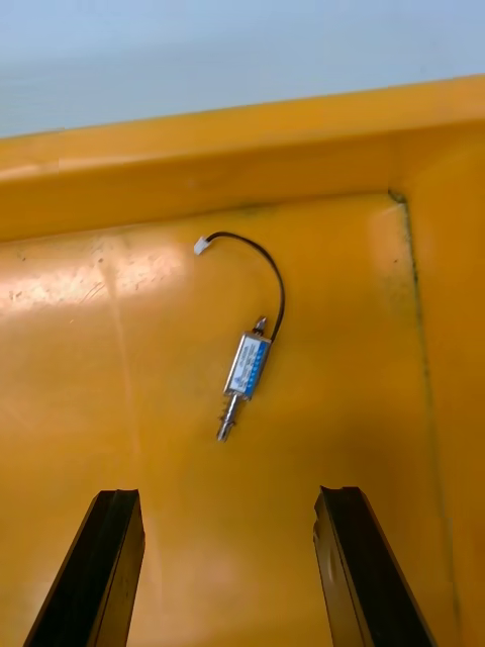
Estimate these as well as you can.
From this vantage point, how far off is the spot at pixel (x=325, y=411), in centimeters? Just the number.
20
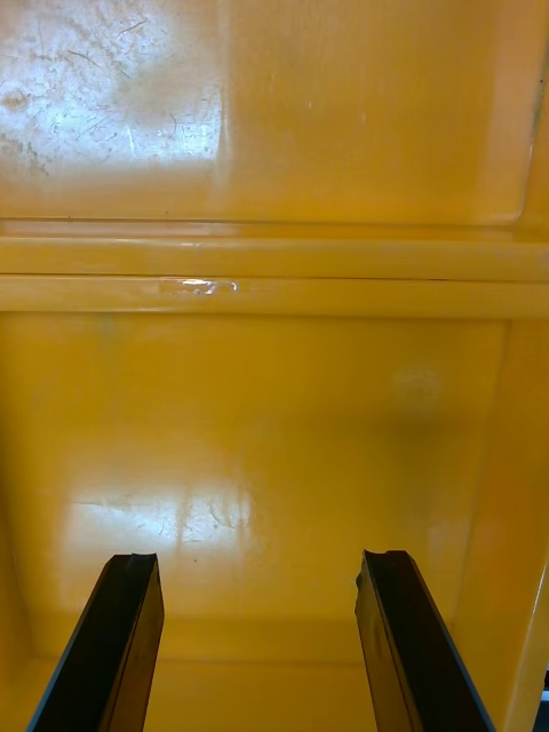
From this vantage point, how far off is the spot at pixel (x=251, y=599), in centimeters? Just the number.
31
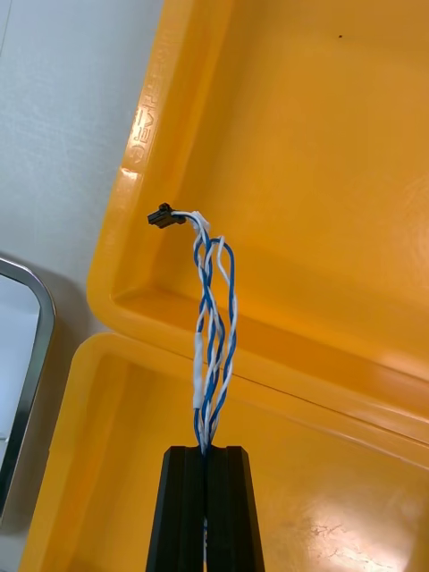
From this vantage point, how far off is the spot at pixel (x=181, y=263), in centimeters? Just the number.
27
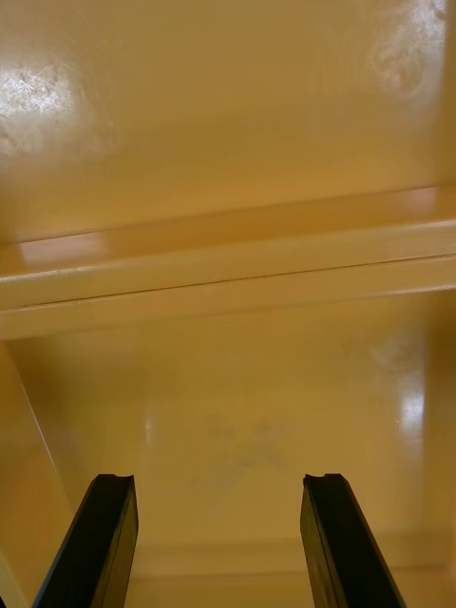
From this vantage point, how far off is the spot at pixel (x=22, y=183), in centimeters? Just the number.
21
